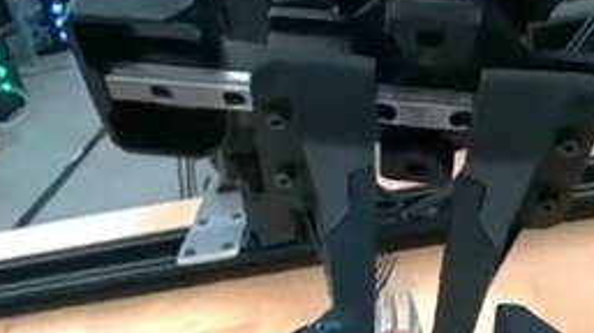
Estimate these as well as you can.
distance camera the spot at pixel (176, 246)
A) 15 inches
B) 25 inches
B)
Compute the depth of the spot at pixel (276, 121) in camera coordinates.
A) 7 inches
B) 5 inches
A)
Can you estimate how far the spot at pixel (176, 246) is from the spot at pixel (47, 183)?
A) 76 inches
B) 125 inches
B)
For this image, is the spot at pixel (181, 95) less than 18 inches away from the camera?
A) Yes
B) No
A)
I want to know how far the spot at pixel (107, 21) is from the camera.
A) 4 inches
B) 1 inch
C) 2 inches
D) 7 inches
D)
